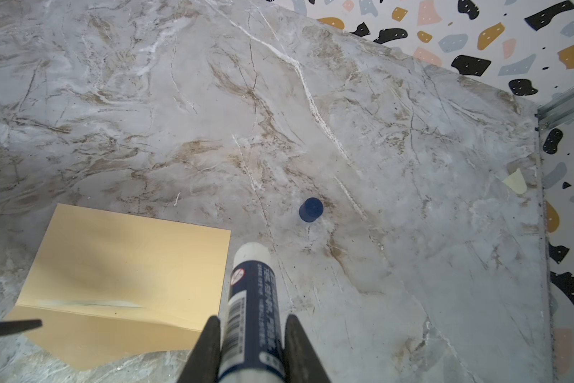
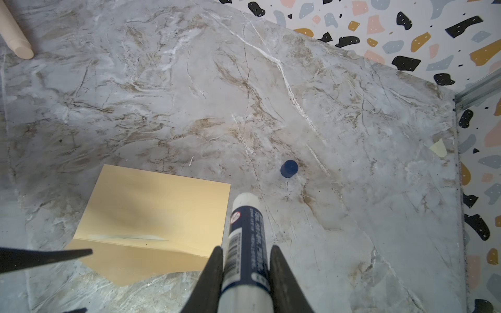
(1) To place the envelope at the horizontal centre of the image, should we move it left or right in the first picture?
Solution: right
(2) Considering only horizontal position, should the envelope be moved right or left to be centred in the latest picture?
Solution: right
